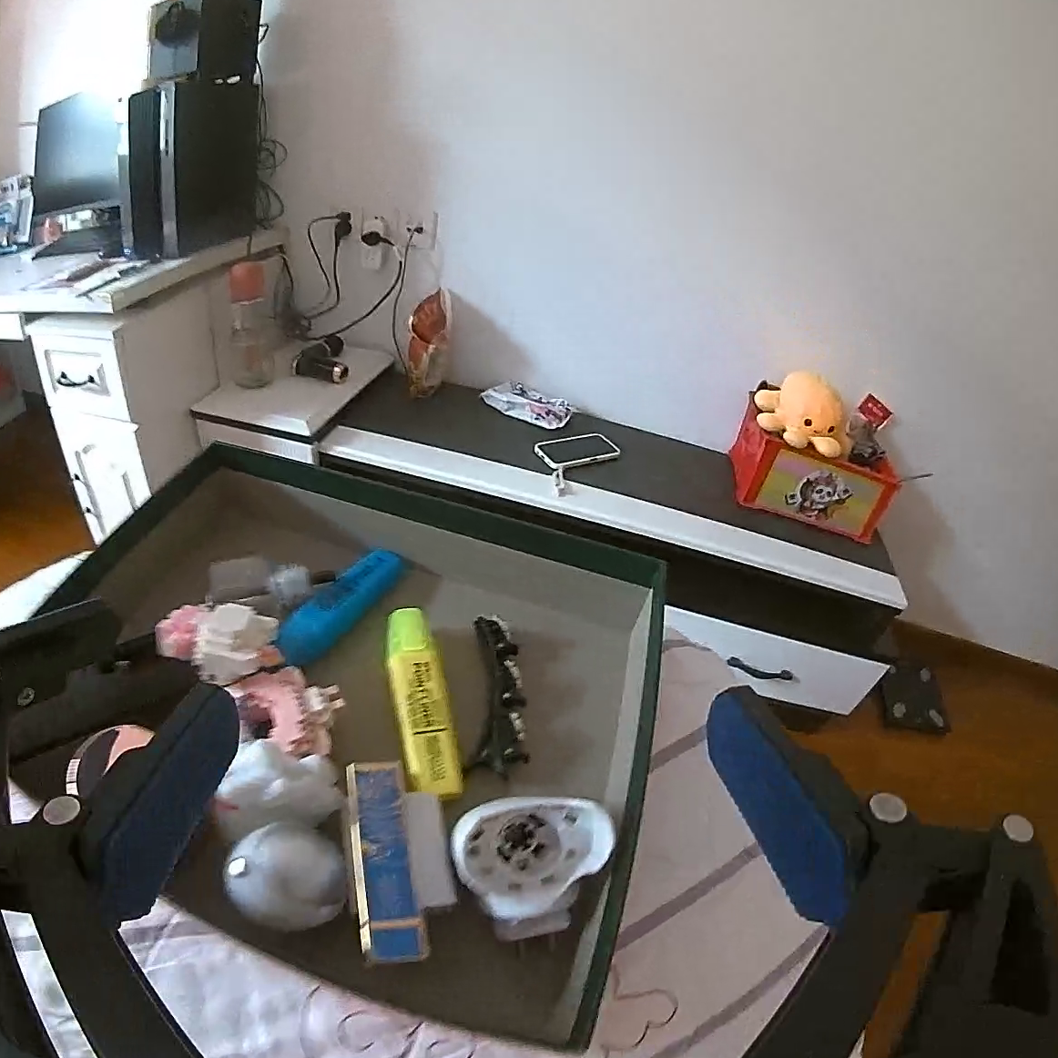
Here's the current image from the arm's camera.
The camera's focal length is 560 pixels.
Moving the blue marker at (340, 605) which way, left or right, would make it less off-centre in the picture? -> Right
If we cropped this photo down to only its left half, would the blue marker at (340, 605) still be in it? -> Yes
